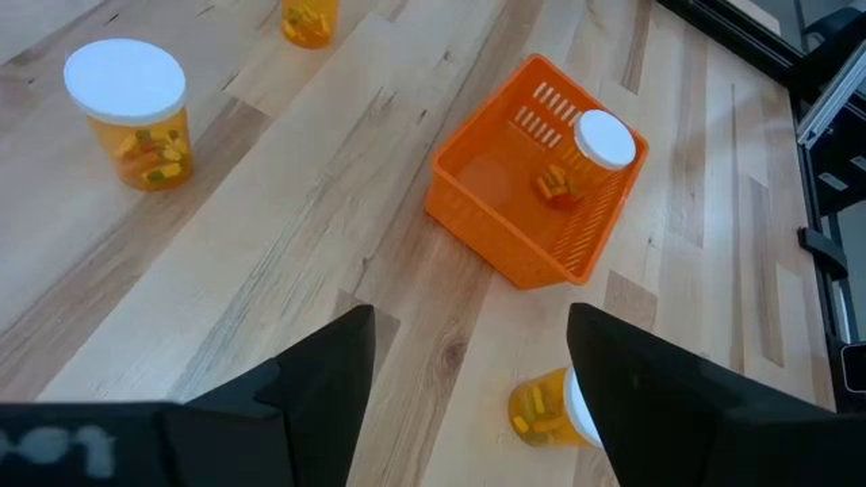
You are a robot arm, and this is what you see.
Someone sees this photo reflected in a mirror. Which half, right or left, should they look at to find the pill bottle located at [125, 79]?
right
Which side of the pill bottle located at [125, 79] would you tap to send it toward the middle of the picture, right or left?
left
